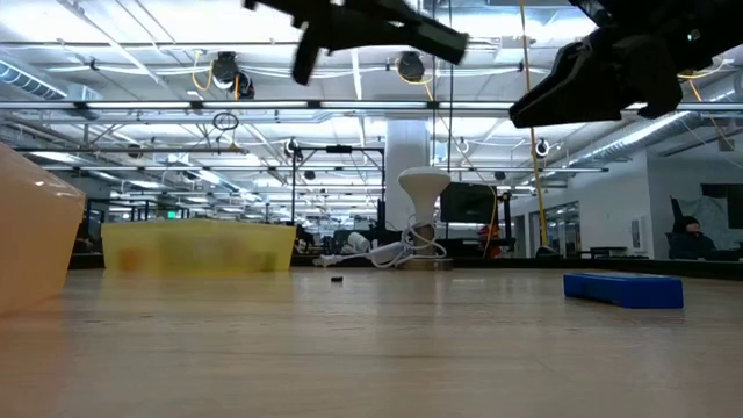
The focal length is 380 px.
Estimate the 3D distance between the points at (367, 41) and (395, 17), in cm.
3.2
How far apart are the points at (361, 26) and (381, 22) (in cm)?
1.9
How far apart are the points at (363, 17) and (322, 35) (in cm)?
4.1
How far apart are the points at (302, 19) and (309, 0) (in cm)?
2.0
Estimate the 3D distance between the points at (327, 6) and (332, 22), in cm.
1.4
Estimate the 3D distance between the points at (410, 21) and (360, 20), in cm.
4.6
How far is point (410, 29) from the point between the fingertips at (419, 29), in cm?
1.0
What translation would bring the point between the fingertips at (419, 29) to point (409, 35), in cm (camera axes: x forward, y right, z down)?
0.2, -0.9, 0.4
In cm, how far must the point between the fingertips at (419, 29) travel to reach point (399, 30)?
1.8
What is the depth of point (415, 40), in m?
0.34
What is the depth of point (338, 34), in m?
0.32
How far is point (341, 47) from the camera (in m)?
0.34
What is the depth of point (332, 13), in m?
0.33
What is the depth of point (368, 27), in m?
0.33
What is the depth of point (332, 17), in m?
0.33
